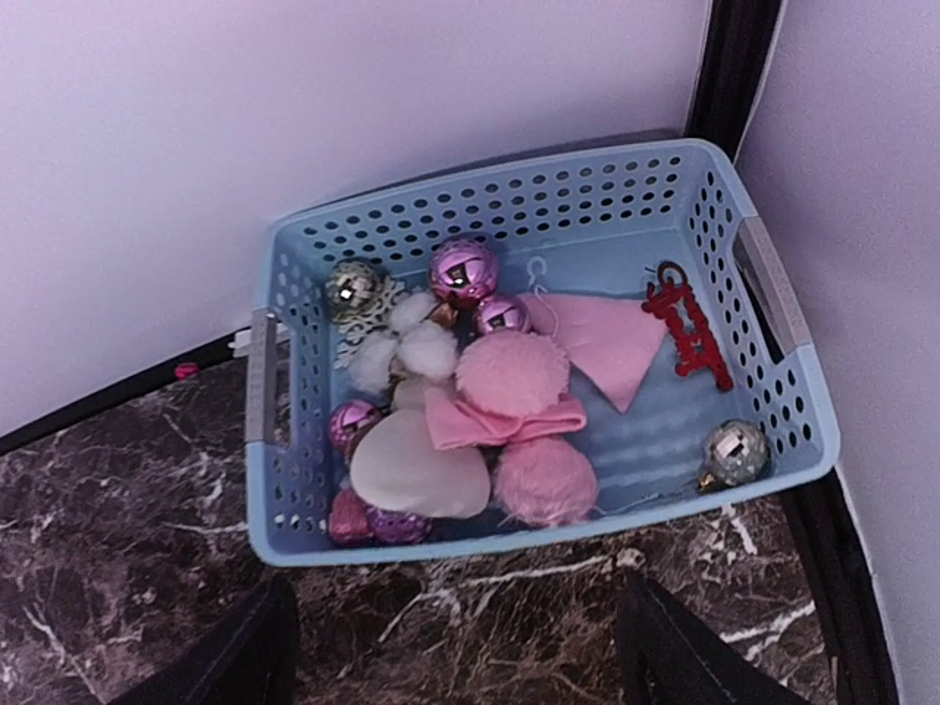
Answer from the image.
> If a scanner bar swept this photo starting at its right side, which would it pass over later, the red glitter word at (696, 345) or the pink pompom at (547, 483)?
the pink pompom
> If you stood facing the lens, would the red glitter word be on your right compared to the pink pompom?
no
